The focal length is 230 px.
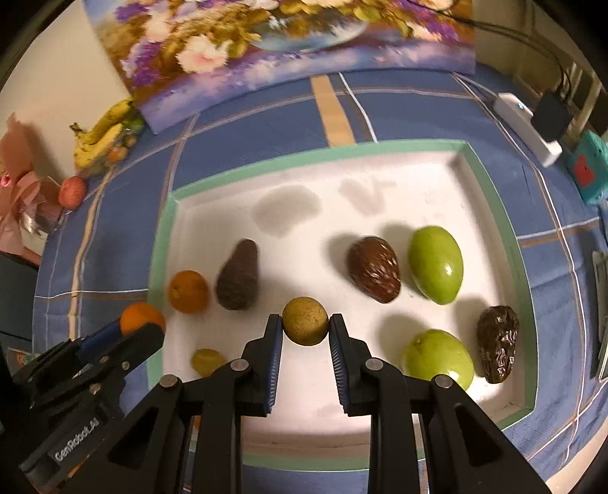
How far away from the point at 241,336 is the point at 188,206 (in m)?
0.143

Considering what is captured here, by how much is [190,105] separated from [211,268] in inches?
11.66

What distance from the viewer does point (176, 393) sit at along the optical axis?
6.0 cm

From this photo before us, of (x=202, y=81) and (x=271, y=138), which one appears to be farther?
(x=202, y=81)

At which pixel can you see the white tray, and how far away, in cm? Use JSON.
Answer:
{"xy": [342, 167], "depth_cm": 18.8}

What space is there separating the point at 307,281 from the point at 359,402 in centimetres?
11.1

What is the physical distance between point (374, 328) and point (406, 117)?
21.9 cm

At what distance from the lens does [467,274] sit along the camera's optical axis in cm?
14.5

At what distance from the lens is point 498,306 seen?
0.113 meters

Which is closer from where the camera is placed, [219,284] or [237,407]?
[237,407]

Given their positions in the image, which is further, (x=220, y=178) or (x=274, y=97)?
(x=274, y=97)

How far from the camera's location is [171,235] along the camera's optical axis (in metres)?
0.199

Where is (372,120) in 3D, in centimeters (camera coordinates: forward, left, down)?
(20.4, -7.4, -14.8)

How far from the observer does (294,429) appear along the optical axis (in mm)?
136

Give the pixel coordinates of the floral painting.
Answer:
(266, 46)

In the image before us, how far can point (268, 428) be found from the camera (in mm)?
140

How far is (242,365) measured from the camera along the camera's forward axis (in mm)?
76

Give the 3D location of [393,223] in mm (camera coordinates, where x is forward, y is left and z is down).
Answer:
(171, -70, -29)

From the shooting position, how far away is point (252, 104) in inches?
10.50
